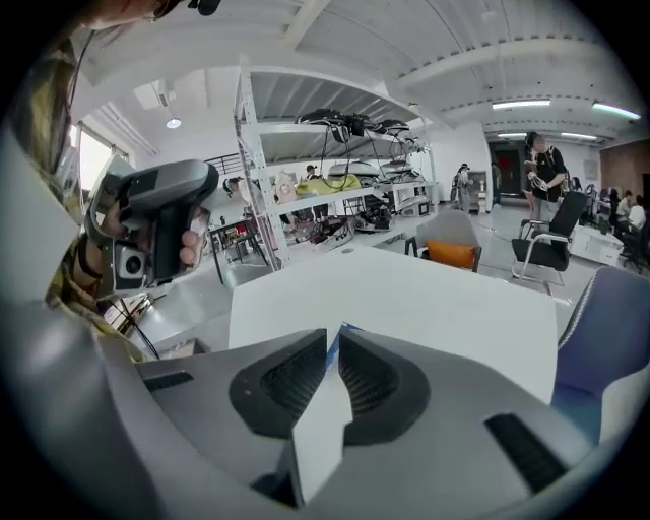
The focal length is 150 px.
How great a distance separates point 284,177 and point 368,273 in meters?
0.662

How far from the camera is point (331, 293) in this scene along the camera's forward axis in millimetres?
433

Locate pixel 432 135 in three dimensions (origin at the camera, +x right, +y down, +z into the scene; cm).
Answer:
(332.8, -384.5, 363.9)

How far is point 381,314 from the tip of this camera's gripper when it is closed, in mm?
254

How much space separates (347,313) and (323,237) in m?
0.806

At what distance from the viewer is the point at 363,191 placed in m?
1.001

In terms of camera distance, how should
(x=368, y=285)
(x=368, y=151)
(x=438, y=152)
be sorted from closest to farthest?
(x=368, y=285) → (x=368, y=151) → (x=438, y=152)

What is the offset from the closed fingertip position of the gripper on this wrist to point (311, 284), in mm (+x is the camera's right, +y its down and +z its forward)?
(-51, 47, 391)

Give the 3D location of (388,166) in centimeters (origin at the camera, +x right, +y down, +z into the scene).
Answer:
(66.4, -99.0, 151.3)

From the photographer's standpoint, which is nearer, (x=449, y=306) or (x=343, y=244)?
(x=449, y=306)

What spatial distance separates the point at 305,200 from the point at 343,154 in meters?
1.055

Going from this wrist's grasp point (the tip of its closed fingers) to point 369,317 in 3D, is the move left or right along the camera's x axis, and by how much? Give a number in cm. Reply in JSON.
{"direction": "right", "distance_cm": 9.5}

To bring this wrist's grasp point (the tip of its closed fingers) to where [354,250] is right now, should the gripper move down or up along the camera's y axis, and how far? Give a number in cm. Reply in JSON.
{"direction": "up", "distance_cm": 7.3}

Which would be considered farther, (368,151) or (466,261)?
(368,151)

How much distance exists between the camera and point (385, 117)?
1367 mm

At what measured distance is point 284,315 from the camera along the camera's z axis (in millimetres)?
376

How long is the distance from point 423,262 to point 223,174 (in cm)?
755.5

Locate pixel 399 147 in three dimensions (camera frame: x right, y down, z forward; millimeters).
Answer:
(684, -1035, 1232)

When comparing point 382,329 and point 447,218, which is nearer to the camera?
point 382,329

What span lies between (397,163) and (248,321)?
1.903 m

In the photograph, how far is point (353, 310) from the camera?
35.0cm

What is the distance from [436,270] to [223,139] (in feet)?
25.625

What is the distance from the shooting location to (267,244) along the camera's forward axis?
128.1cm

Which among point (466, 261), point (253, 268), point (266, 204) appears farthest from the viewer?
point (253, 268)

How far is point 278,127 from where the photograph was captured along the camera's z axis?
641mm

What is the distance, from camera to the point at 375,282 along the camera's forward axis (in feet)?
1.419

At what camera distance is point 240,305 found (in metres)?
0.453
